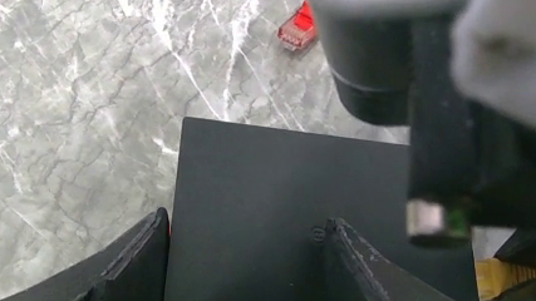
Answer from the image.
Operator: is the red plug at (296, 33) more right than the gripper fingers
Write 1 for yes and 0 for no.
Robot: 1
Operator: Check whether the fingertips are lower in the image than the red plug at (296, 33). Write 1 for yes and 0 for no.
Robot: 1.
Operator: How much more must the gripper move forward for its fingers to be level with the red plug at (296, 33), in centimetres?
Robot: Approx. 9.5 cm.
